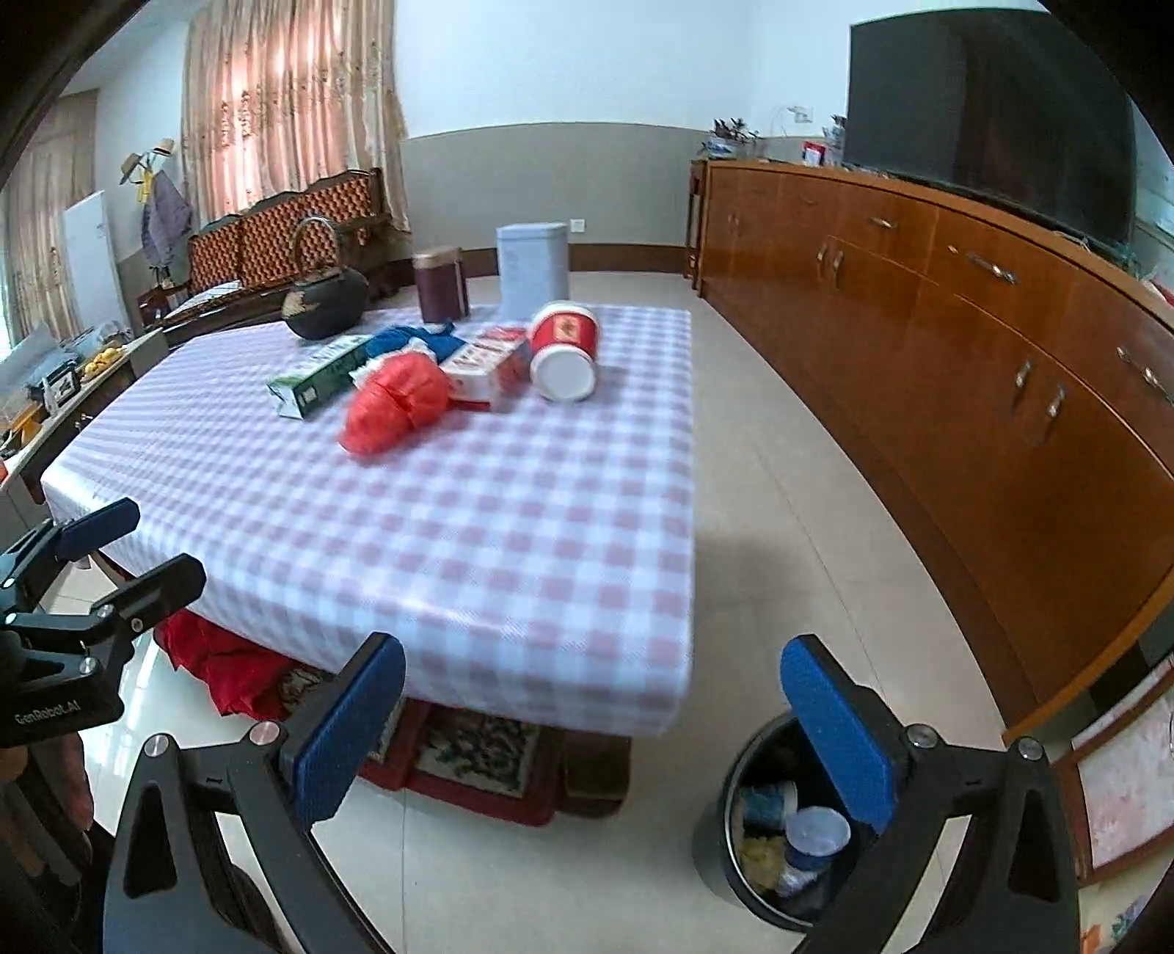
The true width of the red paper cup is five centimetres.
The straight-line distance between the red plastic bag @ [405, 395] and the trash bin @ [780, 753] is fifty-two centimetres.
